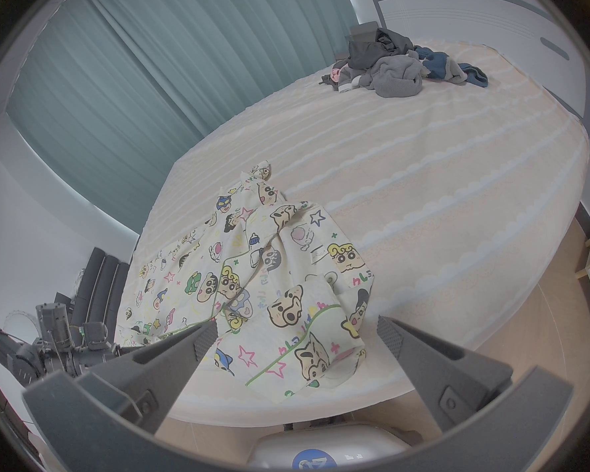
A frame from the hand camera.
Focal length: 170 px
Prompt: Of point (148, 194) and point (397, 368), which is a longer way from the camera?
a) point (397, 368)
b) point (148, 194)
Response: b

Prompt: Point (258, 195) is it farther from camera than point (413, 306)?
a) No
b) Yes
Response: b

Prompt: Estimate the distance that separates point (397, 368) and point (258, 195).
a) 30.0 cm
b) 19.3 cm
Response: a

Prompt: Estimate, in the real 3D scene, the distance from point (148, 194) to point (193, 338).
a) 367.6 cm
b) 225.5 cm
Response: b

